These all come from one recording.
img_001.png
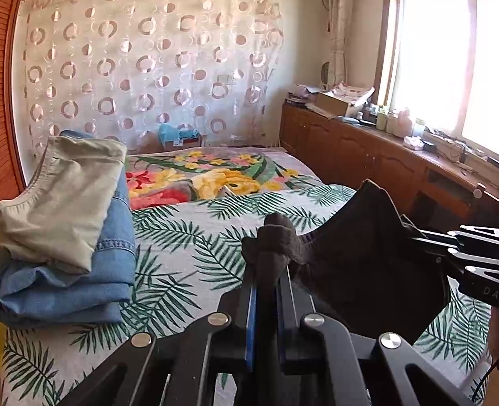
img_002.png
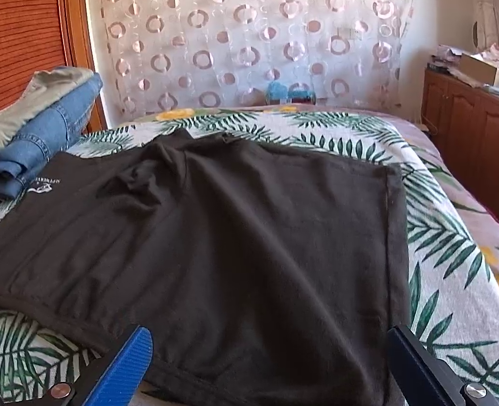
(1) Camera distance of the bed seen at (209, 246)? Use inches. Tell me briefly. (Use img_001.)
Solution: It's roughly 13 in from the lens.
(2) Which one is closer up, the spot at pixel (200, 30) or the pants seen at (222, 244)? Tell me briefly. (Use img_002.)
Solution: It's the pants seen at (222, 244).
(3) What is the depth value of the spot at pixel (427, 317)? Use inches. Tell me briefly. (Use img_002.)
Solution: Looks like 5 in.
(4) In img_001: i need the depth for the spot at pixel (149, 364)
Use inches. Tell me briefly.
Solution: 2 in.
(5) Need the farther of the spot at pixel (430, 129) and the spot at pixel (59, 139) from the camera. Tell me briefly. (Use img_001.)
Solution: The more distant is the spot at pixel (430, 129).
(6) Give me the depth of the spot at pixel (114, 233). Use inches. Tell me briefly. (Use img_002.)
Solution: It's roughly 9 in from the lens.
